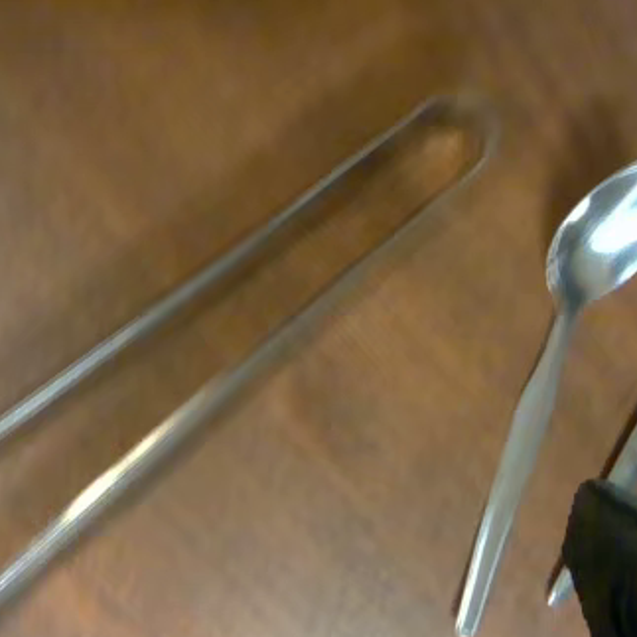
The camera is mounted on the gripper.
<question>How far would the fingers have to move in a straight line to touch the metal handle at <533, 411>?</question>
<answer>11.8 centimeters.</answer>
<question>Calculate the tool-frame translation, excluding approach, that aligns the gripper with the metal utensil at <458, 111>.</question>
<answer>Right: 5.3 centimeters, up: 3.9 centimeters.</answer>
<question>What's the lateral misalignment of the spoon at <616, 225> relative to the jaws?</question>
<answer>Right: 9.3 centimeters.</answer>
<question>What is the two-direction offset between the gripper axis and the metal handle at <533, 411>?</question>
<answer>Right: 7.7 centimeters, down: 4.0 centimeters.</answer>
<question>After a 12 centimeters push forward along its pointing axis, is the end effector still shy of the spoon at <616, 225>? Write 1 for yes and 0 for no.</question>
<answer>0</answer>
